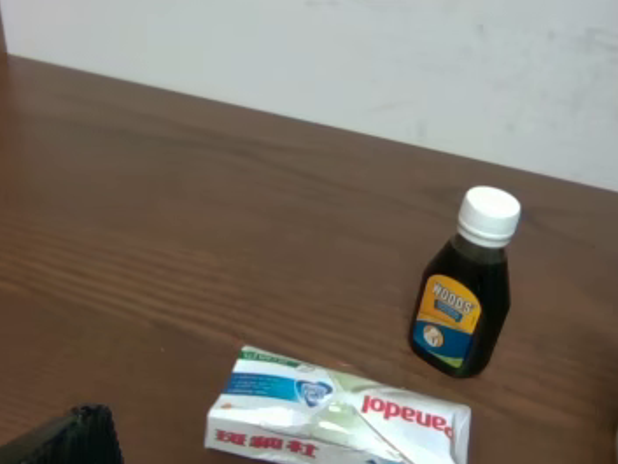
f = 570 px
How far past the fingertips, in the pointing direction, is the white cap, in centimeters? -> 19.2 centimetres
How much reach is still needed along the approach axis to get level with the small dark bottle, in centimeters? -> 19.3 centimetres
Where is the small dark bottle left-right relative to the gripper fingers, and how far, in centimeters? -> 4.8 centimetres to the right
